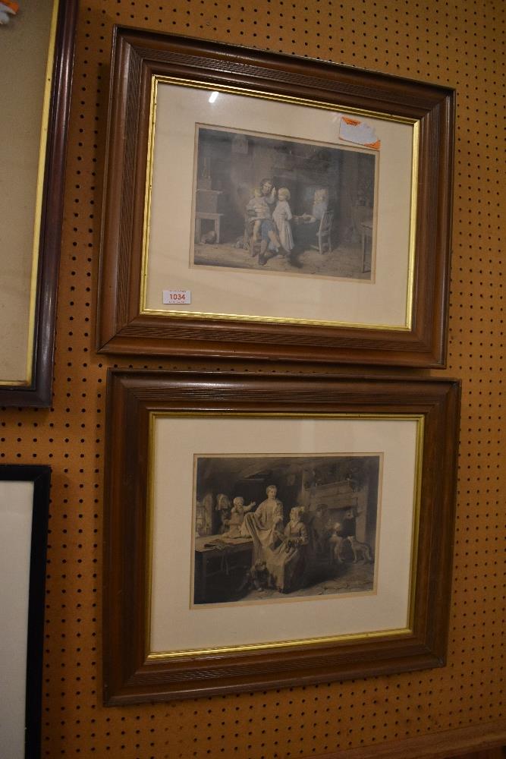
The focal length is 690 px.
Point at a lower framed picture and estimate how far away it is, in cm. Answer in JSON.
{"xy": [274, 530], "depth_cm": 125.1}
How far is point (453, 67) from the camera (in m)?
1.369
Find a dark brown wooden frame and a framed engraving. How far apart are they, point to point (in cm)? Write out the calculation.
Dark brown wooden frame: pixel (285, 82), depth ≈ 122.2 cm
Framed engraving: pixel (273, 207), depth ≈ 123.1 cm
Gap across the image ≈ 22.1 cm
Depth gap = 123.1 - 122.2 = 0.9 cm
Total distance = √(gap across the image² + depth gap²) = √(22.1² + 0.9²) = 22.1 cm
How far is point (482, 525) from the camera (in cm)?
139.5
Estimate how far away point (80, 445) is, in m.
1.179
